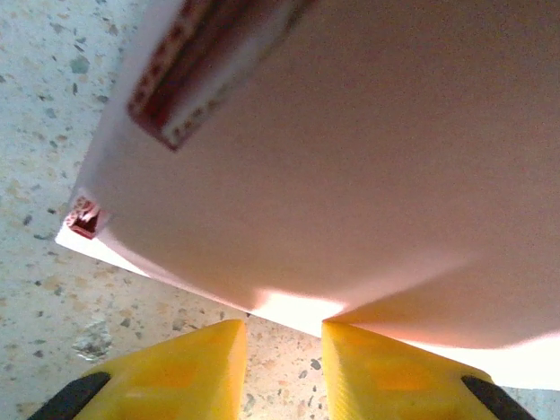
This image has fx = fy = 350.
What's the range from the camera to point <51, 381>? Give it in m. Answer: 0.083
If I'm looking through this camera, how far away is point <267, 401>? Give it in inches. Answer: 4.4
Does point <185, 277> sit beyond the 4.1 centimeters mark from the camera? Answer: Yes
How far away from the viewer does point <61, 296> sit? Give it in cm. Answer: 8.5
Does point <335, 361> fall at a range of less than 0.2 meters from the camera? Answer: Yes
